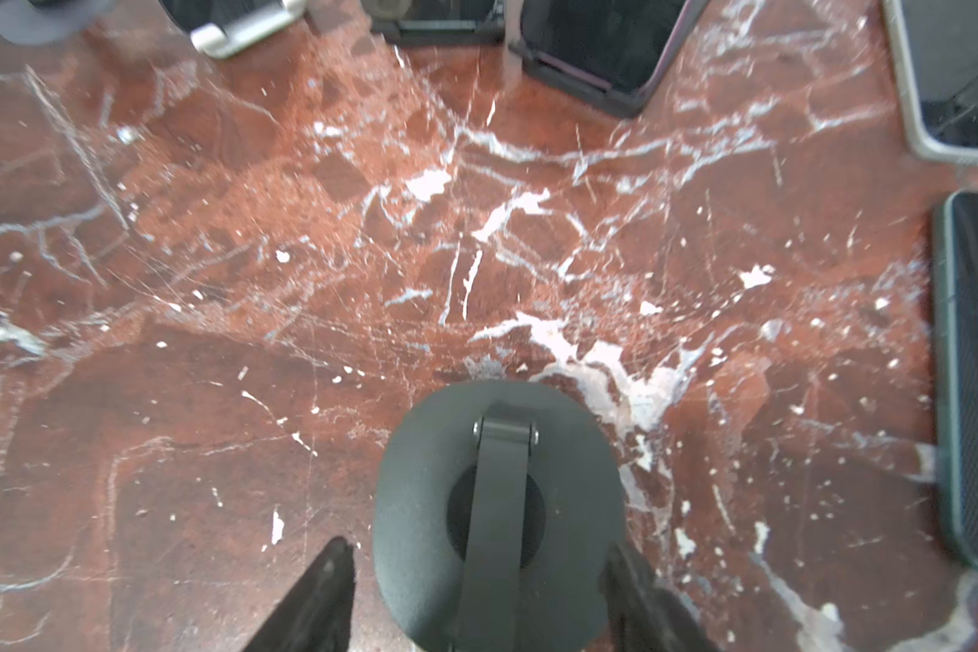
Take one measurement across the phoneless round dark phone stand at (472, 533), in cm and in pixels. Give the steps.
Actual size ≈ 8.0 cm
Edges: (373, 533), (624, 533)
Apparent size = 624 - 373 = 251 px
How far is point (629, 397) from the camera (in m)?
0.172
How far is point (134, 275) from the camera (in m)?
0.202
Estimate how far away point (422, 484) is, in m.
0.138
